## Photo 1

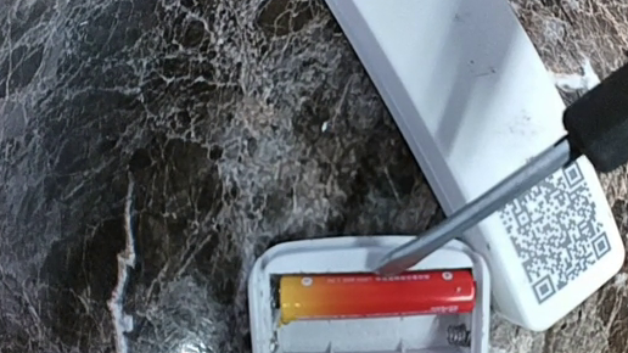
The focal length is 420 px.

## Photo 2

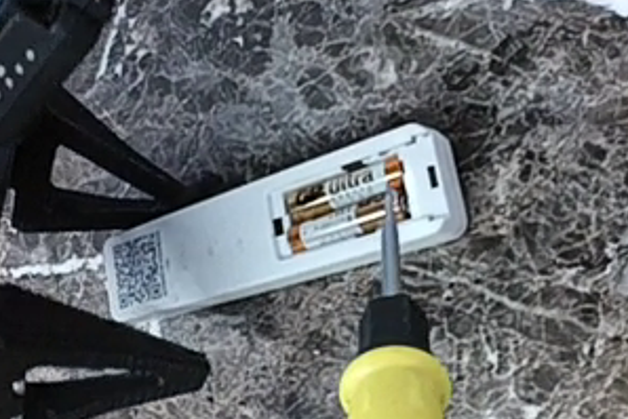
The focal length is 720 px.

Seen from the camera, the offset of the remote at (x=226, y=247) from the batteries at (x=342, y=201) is 0.04 m left, 0.02 m down and 0.02 m forward.
